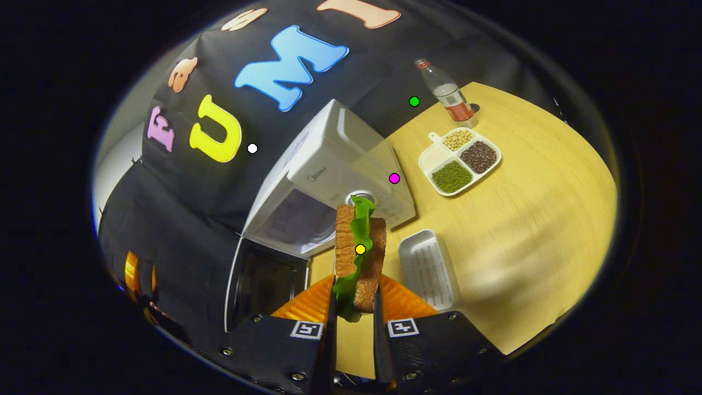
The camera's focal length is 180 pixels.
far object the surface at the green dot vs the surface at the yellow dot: the surface at the green dot
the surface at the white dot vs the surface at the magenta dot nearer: the surface at the magenta dot
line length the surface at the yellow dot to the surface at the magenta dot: 0.235 metres
